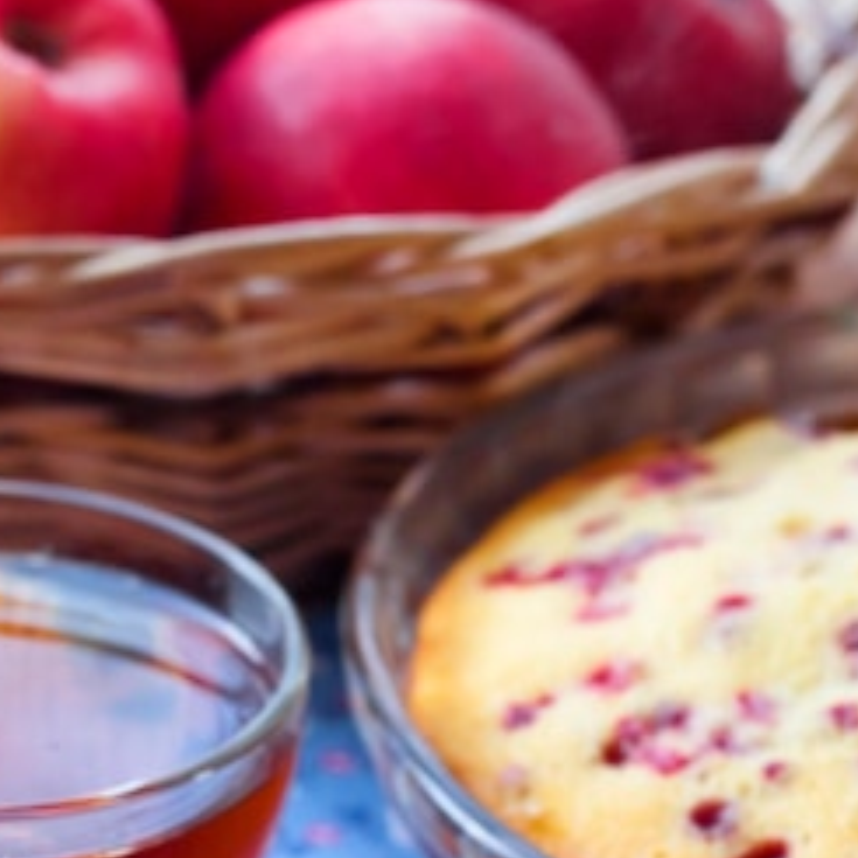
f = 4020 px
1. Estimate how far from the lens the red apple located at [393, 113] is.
71.3 cm, roughly.
